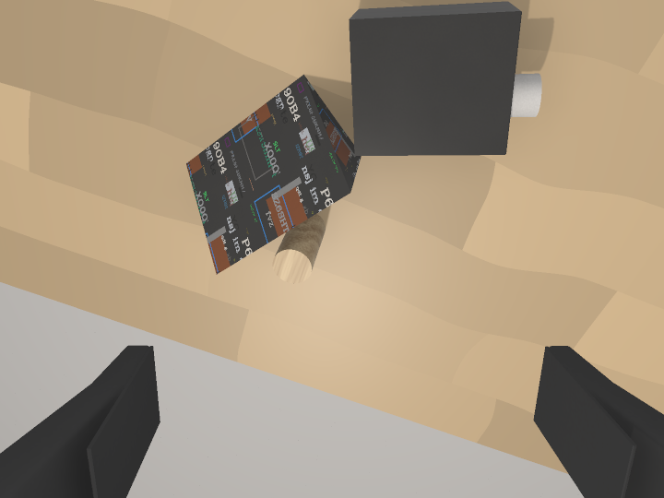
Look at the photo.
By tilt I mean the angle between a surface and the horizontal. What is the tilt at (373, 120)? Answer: 0 deg.
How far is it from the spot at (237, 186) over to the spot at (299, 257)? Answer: 57 millimetres.
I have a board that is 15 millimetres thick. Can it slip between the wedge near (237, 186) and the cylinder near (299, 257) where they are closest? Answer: No.
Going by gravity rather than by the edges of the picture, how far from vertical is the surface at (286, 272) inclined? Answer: 90 deg.
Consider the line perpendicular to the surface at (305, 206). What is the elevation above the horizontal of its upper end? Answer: 46 deg.
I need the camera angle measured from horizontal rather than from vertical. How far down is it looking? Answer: 58 deg.
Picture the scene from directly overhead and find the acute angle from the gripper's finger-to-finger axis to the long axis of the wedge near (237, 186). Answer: 38 deg.
